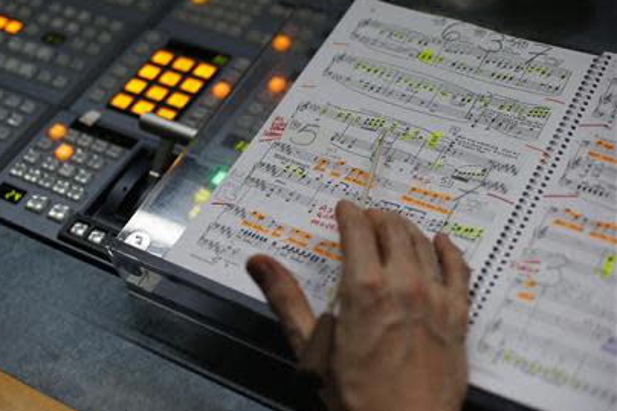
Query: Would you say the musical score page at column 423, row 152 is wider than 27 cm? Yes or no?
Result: No.
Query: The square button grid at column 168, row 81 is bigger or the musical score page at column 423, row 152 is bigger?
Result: The musical score page.
